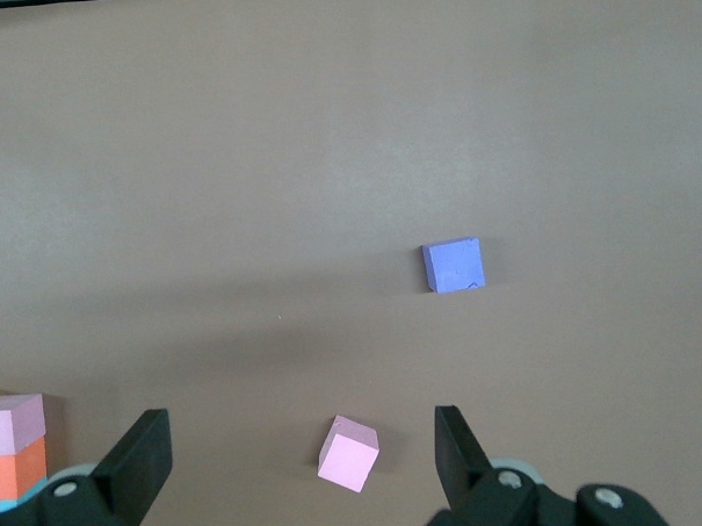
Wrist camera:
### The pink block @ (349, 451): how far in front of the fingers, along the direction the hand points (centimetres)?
37.4cm

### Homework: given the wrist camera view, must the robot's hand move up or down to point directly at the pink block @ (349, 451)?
Down

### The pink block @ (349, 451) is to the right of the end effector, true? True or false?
True

